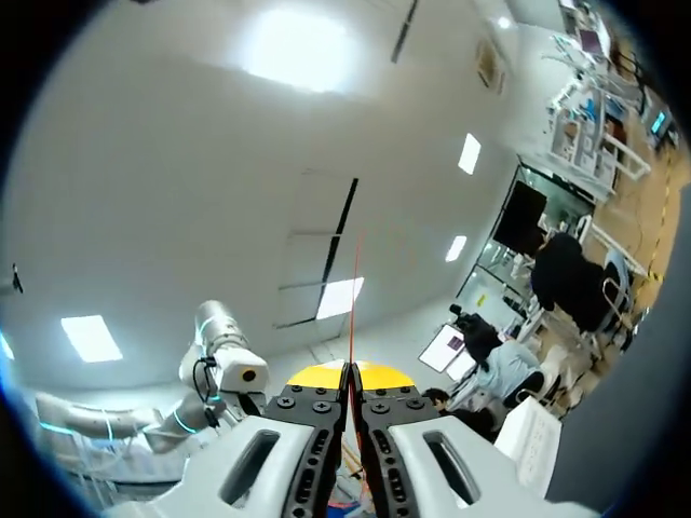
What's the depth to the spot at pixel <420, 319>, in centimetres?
450.2 centimetres
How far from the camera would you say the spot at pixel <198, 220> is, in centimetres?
135.1 centimetres
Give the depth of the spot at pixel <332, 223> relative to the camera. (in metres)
2.173 metres
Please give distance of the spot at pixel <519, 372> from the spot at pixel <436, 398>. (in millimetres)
782 millimetres
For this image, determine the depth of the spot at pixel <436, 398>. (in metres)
1.481 metres
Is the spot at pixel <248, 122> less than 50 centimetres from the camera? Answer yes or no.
no
